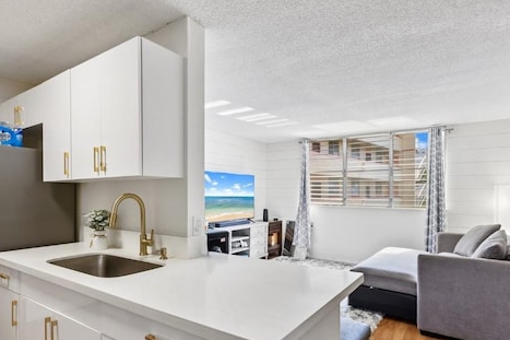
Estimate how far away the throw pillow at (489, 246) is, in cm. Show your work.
Edge pixels: (471, 254), (506, 254)
Actual size ≈ 29.0 cm
Size in pixels = 506 − 471 = 35 px
Focal length ≈ 310 px
Distance = focal length × actual size ÷ size in pixels = 310 × 29.0 ÷ 35 = 256.9 cm
